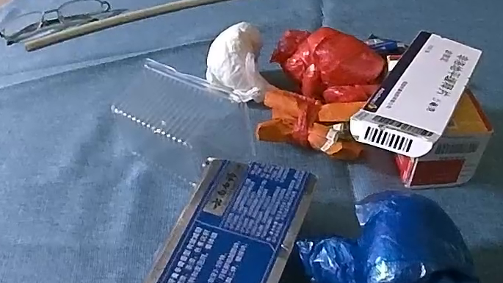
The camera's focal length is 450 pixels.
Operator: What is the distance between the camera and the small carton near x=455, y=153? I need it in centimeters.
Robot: 27.6 cm.
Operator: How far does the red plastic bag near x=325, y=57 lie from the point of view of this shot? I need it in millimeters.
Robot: 312 mm.
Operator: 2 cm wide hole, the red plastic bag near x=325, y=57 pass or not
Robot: No.
